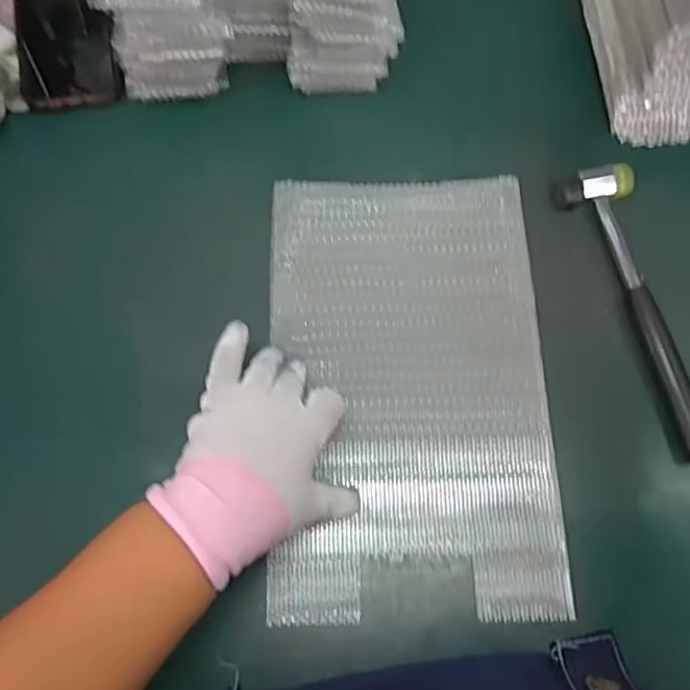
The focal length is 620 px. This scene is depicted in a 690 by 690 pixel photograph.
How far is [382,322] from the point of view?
47.2cm

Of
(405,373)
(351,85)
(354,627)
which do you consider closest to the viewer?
(354,627)

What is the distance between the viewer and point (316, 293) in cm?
47.4

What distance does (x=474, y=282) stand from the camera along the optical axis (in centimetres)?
47.5

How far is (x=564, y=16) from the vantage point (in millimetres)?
571

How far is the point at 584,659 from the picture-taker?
0.929 feet

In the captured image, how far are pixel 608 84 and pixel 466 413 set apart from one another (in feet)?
1.03

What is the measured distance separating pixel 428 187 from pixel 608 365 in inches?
8.30

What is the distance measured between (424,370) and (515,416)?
0.07 metres

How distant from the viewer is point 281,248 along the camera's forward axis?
48.3 cm

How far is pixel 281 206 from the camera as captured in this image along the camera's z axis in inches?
19.62

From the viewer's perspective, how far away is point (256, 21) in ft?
1.64

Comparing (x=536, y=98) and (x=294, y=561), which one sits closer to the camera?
(x=294, y=561)

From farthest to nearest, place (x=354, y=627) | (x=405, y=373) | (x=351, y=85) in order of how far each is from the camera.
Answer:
(x=351, y=85), (x=405, y=373), (x=354, y=627)

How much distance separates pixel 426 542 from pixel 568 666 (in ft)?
0.49

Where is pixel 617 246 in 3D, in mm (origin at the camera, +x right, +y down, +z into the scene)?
(213, -77, 486)

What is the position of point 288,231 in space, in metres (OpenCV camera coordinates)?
(-0.045, -0.089, 0.488)

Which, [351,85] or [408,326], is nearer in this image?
[408,326]

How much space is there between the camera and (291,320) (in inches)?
18.44

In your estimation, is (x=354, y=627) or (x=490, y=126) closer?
(x=354, y=627)

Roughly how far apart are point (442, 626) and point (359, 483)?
0.11 meters

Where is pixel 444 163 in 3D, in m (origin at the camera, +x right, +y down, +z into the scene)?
(0.093, -0.170, 0.580)

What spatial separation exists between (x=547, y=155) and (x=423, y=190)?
0.455ft
